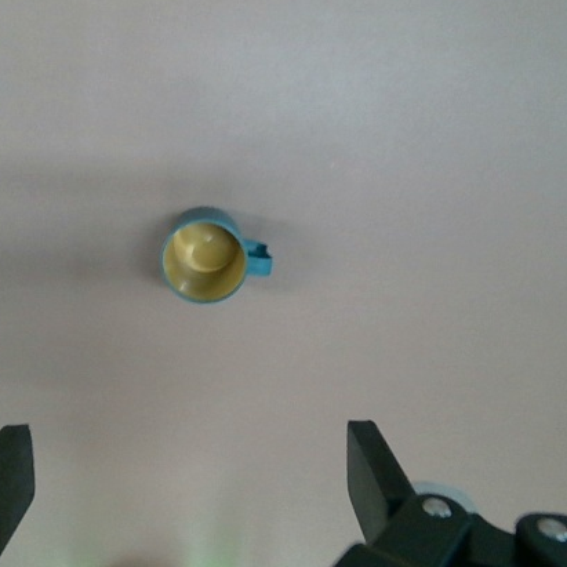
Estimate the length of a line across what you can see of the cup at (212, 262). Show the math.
Physical size ≈ 9.4 cm
Opposite edges: (171, 229), (241, 285)
Size in the image = √((241 - 171)² + (285 - 229)²) = 90 px
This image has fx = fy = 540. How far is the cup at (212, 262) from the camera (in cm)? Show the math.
Depth = focal length · physical size / size in the image = 540 · 9.4 / 90 = 56.4 cm
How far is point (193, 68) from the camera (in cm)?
54.6
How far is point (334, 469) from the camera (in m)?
0.652
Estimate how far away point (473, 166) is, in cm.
56.8
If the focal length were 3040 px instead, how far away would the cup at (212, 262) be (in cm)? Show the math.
Depth = focal length · physical size / size in the image = 3040 · 9.4 / 90 = 317.5 cm
